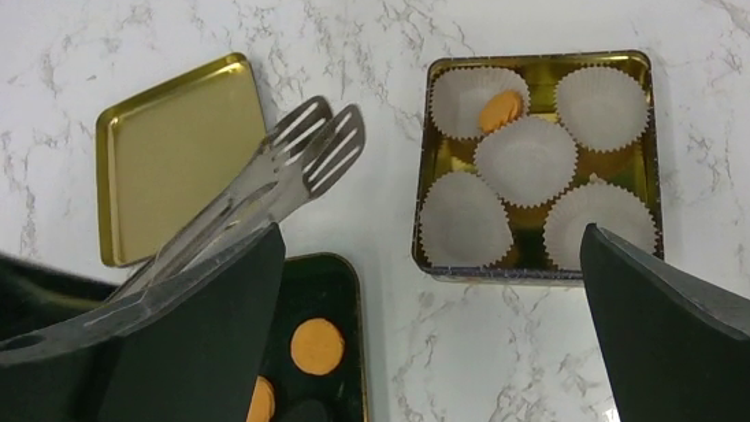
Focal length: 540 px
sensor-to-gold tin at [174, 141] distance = 0.524 metres
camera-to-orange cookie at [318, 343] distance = 0.413 metres
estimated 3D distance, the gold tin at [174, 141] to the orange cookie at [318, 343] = 0.257 metres
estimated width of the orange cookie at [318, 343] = 0.043 metres
